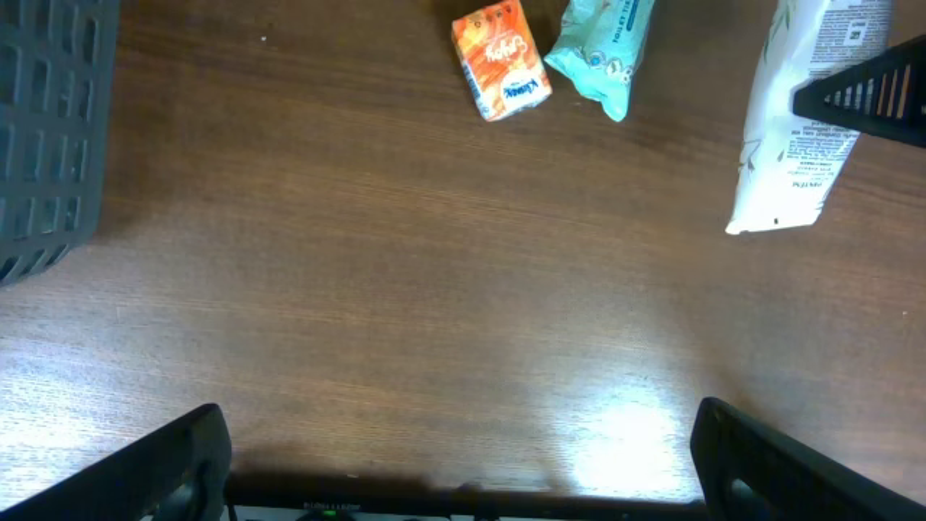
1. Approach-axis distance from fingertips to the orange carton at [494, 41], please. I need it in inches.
around 12.0 inches
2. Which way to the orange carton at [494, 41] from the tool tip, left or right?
right
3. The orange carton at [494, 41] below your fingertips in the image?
no
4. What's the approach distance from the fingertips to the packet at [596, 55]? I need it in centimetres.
around 29.6 centimetres
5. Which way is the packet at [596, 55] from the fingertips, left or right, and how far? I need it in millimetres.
right: 95 millimetres
